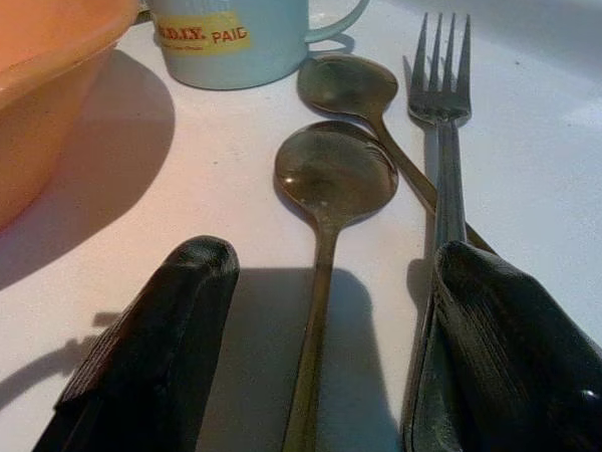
What depth would a depth sensor at the camera report for pixel (414, 372) in cm? Round it.
Answer:
10 cm
Judge whether pixel (350, 195) lies more than 10 cm away from the camera. Write 1 for yes and 0 for no.
Answer:
1
From the camera, how far is pixel (73, 188) in cm? Round it.
Answer:
15 cm
In this picture, how far from the camera is pixel (177, 15) in cm? Round it.
Answer:
17 cm
depth of pixel (53, 247)
(Unit: cm) Round it.
Answer:
13 cm
